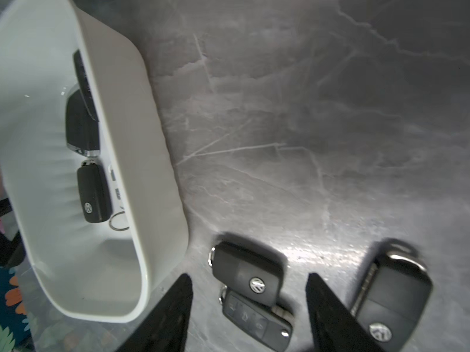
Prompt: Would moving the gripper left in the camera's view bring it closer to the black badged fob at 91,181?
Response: Yes.

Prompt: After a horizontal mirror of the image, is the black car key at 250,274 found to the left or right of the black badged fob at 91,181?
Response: Left.

